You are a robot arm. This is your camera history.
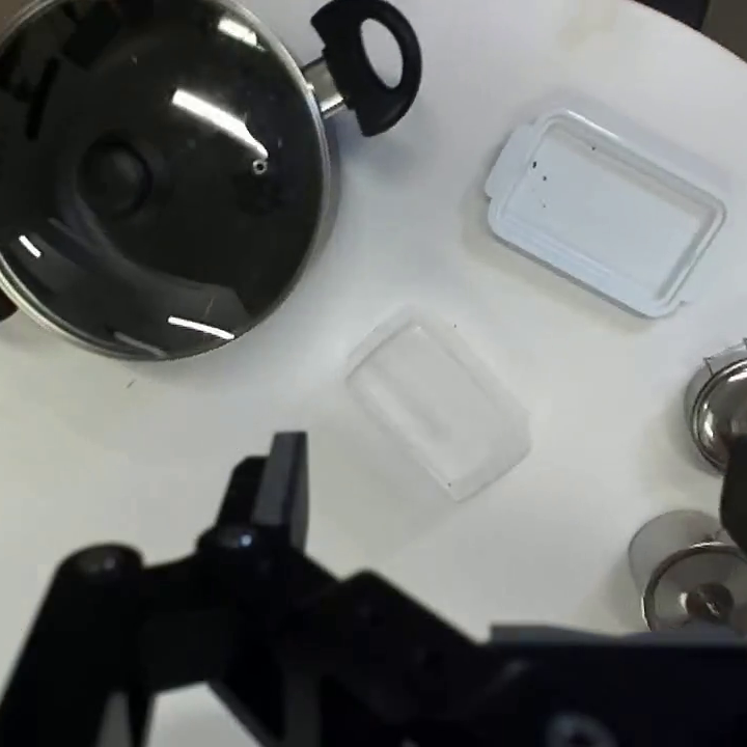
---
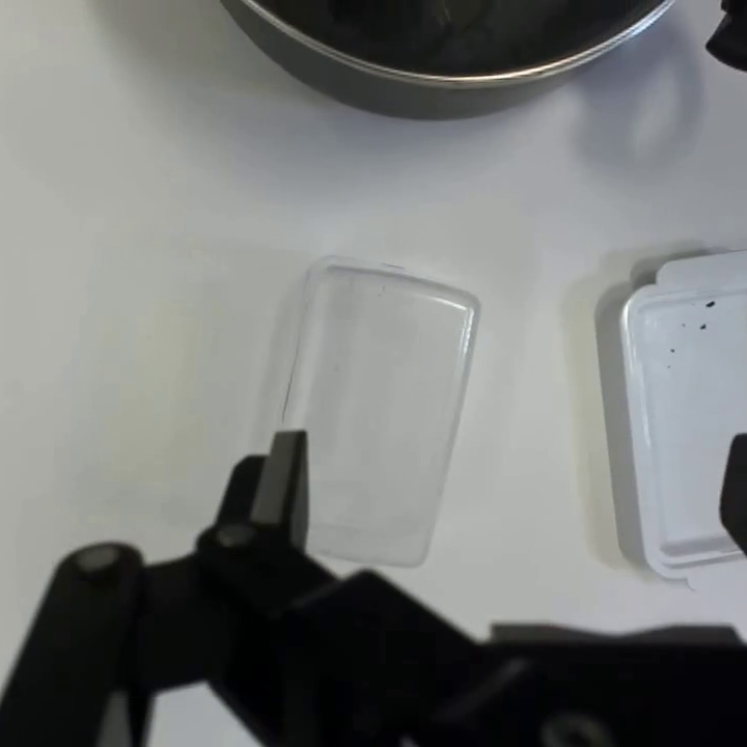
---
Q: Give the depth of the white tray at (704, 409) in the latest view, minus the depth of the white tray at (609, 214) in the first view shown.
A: -6.0 inches
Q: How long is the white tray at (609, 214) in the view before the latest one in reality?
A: 6.7 inches
